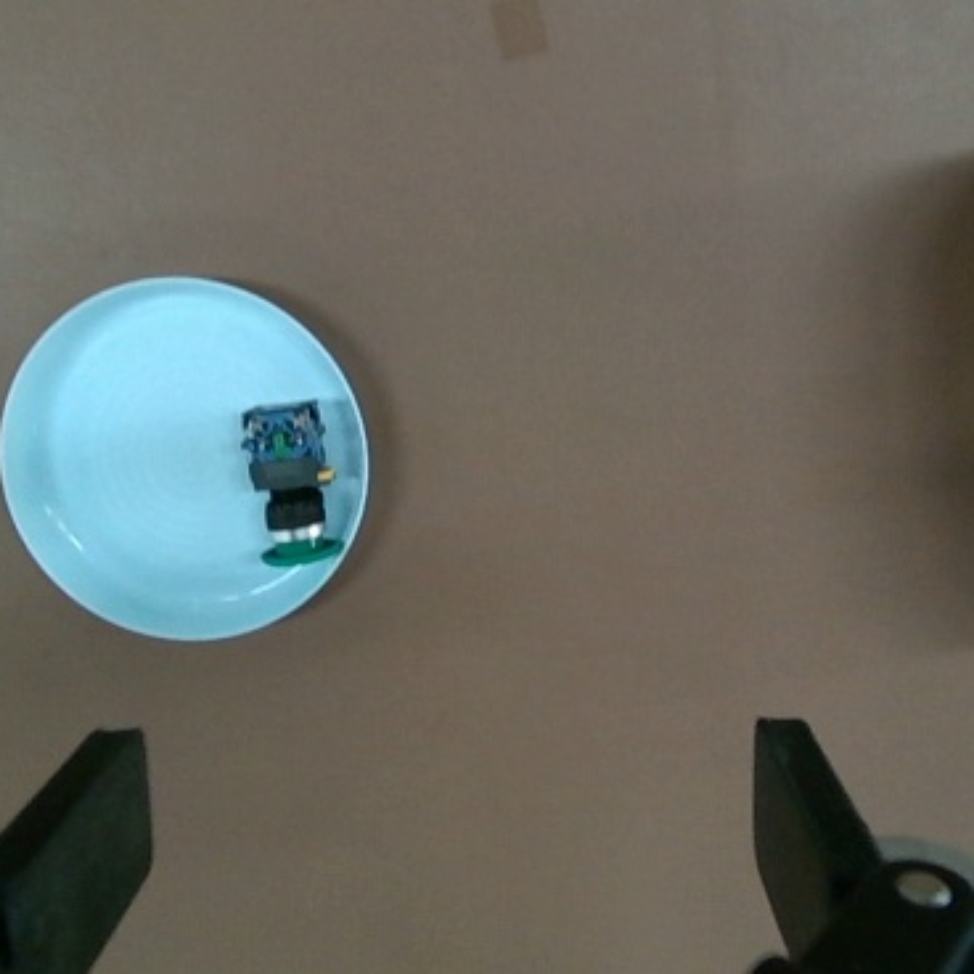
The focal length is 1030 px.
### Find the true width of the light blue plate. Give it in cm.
The true width of the light blue plate is 18.2 cm.

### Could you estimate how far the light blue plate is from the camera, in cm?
The light blue plate appears at a camera distance of 52.8 cm.

